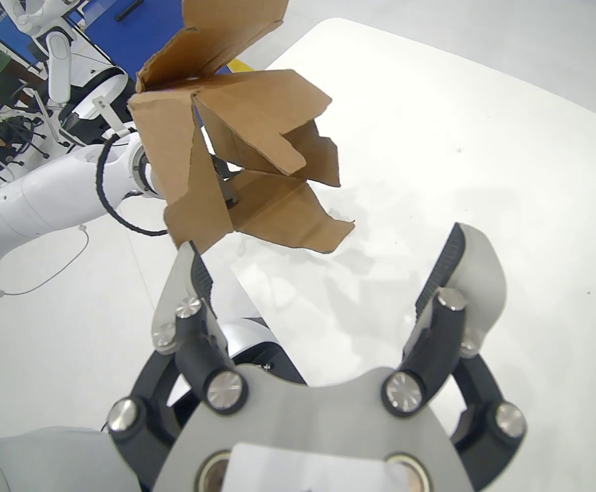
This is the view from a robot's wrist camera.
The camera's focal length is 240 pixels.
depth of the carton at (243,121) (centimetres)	12.4
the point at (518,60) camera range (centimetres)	106.4
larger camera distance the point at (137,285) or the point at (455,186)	point at (137,285)
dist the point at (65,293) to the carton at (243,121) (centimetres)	217.7
